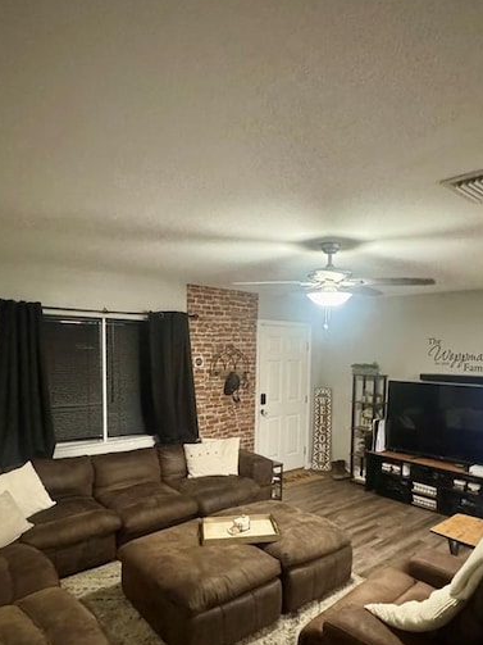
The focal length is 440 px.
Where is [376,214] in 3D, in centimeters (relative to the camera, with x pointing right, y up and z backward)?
(69, 52, -232)

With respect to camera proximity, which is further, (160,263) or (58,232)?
(160,263)

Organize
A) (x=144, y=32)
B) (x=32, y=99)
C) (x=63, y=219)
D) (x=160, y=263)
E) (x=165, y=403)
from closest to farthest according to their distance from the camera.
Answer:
(x=144, y=32), (x=32, y=99), (x=63, y=219), (x=160, y=263), (x=165, y=403)

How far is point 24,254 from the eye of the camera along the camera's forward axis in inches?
147

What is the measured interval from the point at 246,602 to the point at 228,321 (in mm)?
3535

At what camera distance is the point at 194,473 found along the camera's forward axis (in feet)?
14.4

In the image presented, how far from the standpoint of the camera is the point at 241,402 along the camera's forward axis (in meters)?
5.65

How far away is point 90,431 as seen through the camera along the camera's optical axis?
14.8 feet

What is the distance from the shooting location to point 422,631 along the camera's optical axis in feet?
5.40

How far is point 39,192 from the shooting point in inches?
87.1

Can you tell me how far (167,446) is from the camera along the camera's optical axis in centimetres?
459

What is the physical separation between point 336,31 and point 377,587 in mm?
2370

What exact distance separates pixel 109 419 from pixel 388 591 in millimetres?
3331

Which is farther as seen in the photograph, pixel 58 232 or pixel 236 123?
pixel 58 232

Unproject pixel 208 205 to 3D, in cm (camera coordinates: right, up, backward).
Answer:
(-16, 54, -228)

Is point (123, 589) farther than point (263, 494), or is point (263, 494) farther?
point (263, 494)

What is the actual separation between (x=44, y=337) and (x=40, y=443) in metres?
0.97

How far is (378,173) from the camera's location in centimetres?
182

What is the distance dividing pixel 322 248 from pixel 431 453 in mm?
3196

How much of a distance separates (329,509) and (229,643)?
2.54 metres

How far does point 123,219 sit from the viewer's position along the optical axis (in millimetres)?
2590

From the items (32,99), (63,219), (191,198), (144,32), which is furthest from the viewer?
(63,219)

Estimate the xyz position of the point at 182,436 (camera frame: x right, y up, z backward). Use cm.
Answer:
(-65, -130, -485)
